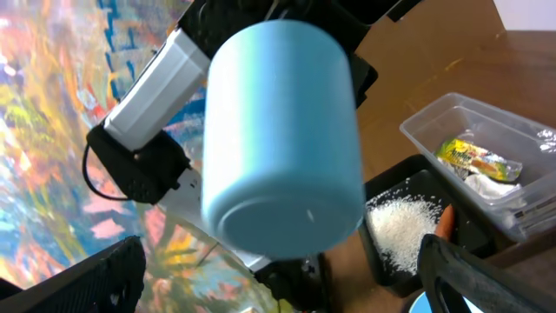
Query: How far away from the fingertips is the cup near column 282, row 139?
Result: 4.0 cm
